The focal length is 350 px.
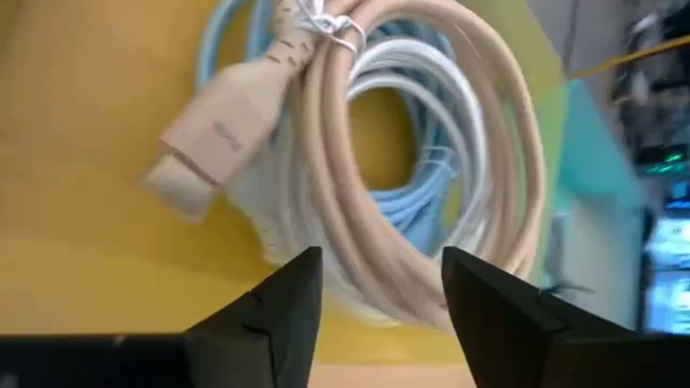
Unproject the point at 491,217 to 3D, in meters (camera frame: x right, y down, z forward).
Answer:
(0.072, 0.010, 0.175)

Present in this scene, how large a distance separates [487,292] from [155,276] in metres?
0.116

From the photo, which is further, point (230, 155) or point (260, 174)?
point (260, 174)

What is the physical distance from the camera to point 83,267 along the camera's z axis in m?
0.115

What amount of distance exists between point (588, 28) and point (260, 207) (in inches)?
152.36

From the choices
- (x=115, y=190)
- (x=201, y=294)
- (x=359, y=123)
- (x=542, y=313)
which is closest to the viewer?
(x=542, y=313)

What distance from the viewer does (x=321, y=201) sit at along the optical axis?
0.106 meters

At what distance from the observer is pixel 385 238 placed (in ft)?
0.361

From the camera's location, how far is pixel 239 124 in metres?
0.099

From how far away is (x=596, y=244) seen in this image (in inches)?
20.30

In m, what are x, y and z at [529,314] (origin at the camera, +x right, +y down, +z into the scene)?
(0.034, 0.022, 0.064)

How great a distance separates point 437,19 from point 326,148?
7.9 centimetres

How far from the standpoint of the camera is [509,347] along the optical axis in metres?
0.069

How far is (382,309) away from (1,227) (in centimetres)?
11.8

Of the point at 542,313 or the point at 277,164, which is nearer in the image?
the point at 542,313

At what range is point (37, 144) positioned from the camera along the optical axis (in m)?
0.105

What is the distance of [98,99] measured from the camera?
11.6 centimetres
